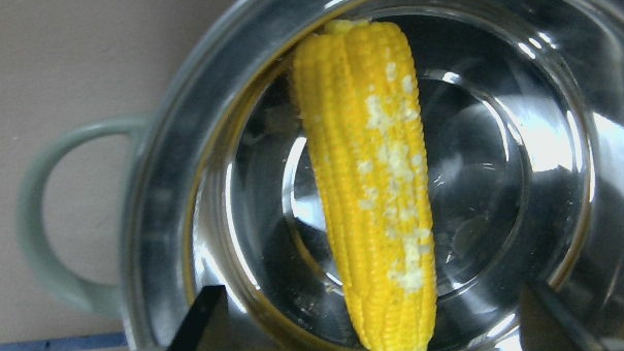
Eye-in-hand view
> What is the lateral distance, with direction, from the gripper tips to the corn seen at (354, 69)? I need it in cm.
0.4 left
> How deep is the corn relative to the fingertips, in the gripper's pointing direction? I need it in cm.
3.4
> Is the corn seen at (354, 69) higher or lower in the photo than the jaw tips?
higher
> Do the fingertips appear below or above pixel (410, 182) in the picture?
below
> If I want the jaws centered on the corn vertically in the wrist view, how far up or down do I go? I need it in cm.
7.5 up
